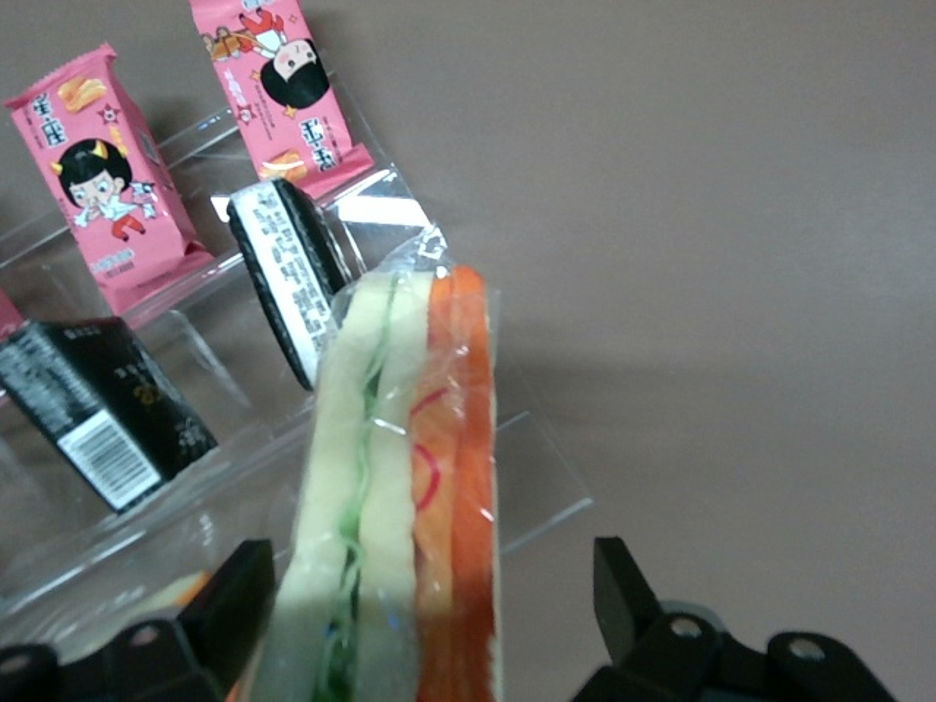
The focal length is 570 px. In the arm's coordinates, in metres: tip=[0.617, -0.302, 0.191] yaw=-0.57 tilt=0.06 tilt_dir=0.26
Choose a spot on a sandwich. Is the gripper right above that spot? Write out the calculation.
Sandwich: at (411, 512)
Spot straight below the gripper: (439, 545)
Offset right in the image ≈ -0.006 m
Offset up in the image ≈ 0.016 m
Image right, in the arm's axes = (cos(yaw), sin(yaw)) = (cos(-0.57), sin(-0.57)) = (0.842, -0.540)
Image up, in the arm's axes = (-sin(yaw), cos(yaw)) = (0.540, 0.842)
Move = offset right × image right + offset up × image up = -0.006 × (0.842, -0.540) + 0.016 × (0.540, 0.842) = (0.004, 0.017) m
New position = tip + move = (0.617, -0.302) + (0.004, 0.017) = (0.621, -0.285) m
Length of the move = √(0.004² + 0.017²) = 0.017 m
Lined up (within 0.02 m)? 0.017 < 0.02, so yes
